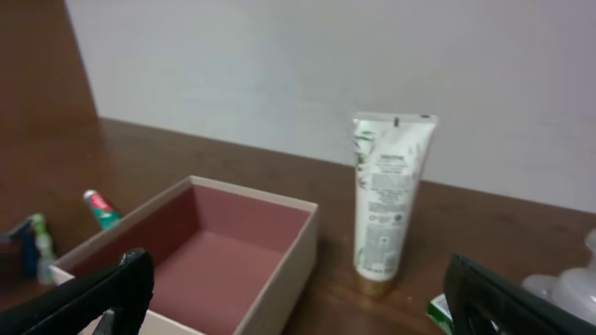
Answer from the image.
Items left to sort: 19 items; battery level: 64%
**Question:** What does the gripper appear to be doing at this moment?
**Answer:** It seems to be open and empty over a table of items, perhaps about to pick something up.

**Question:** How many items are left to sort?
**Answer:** There are 19 items left to sort.

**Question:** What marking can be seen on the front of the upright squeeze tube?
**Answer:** It has lines of small printed text on its front.

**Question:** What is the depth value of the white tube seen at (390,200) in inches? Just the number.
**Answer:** 12

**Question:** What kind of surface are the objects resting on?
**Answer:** They are resting on a dark brown tabletop.

